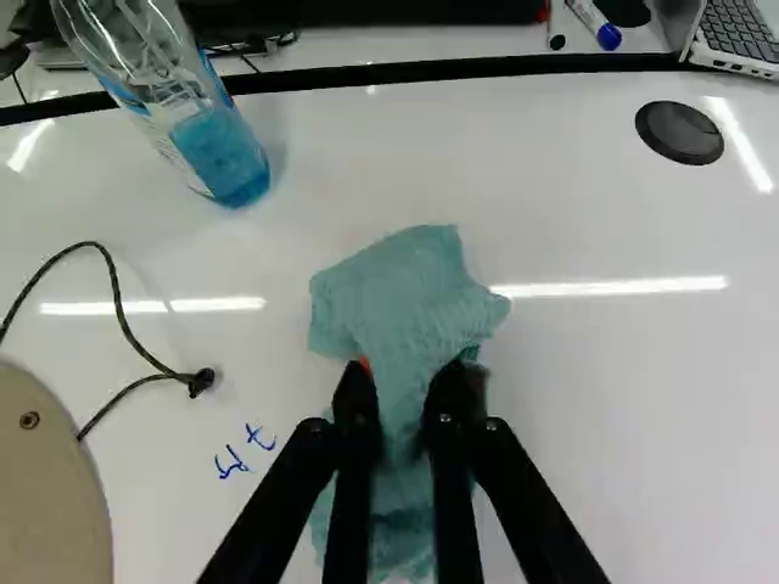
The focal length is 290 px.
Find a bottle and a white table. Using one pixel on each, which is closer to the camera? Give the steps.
Bottle: at (227, 156), depth ≈ 22.2 cm
White table: at (622, 427), depth ≈ 19.4 cm
Compare the depths: 19.4 < 22.2
Closer: white table
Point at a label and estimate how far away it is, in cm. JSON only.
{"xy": [161, 135], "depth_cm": 19.2}
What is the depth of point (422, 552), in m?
0.134
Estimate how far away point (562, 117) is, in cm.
29.6
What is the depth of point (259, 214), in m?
0.261
